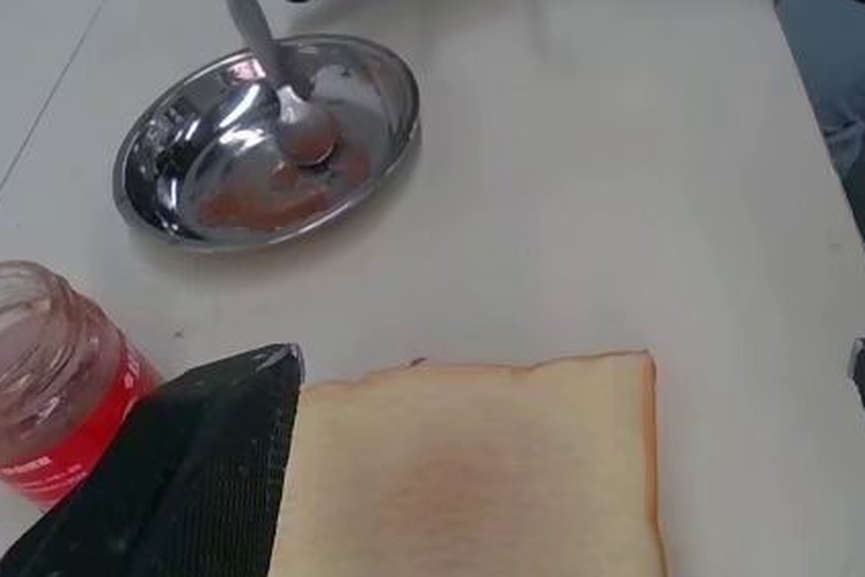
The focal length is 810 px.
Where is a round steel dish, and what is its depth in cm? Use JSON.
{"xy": [205, 181], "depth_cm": 37.0}
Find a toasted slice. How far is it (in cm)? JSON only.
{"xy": [467, 543], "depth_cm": 23.4}
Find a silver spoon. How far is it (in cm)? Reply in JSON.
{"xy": [309, 129], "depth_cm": 37.3}
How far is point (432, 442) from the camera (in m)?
0.257
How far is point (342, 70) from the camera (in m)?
0.379
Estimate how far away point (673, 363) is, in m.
0.272
